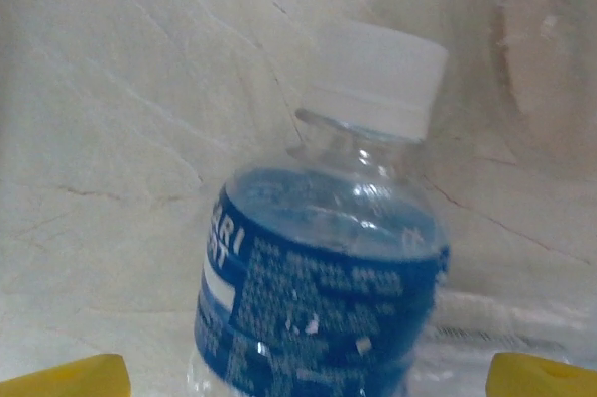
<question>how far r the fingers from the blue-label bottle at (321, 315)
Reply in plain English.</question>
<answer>Straight-line range from the fingertips to the blue-label bottle at (321, 315): 1.9 centimetres.</answer>
